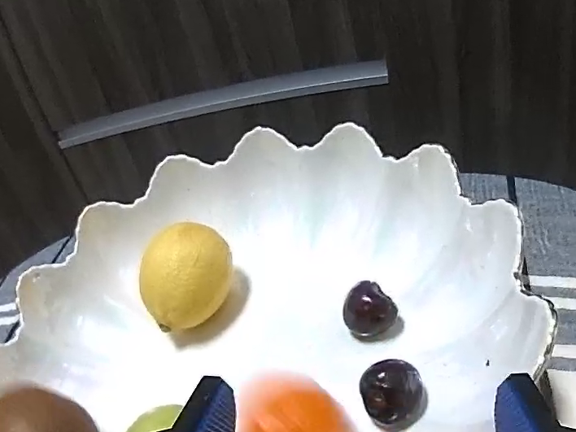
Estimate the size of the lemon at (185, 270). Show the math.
True size ≈ 5.9 cm
Endpoints: (185, 222), (185, 329)
Size in the image = 329 − 222 = 107 px
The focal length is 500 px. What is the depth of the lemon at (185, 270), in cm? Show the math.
Depth = focal length × true size ÷ size in the image = 500 × 5.9 ÷ 107 = 27.6 cm
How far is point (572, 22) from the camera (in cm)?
61.1
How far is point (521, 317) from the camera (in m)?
0.19
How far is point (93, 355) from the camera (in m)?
0.27
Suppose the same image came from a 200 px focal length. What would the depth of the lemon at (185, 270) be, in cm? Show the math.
Depth = focal length × true size ÷ size in the image = 200 × 5.9 ÷ 107 = 11.0 cm
